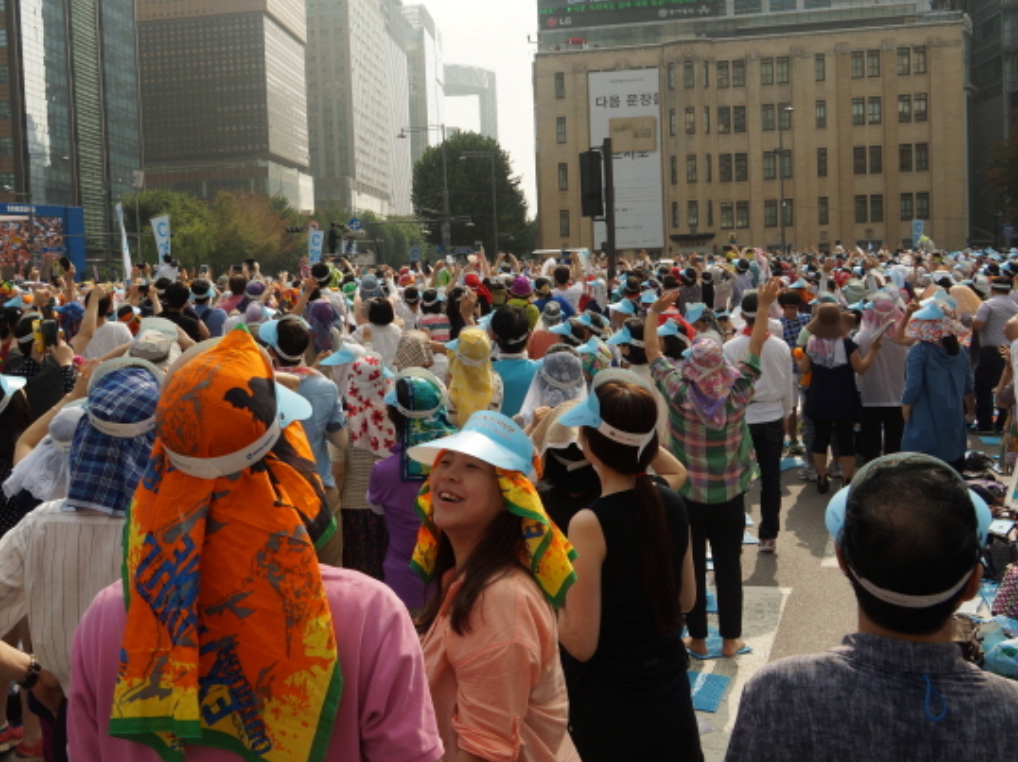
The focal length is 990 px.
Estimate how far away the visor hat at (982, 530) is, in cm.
148.0
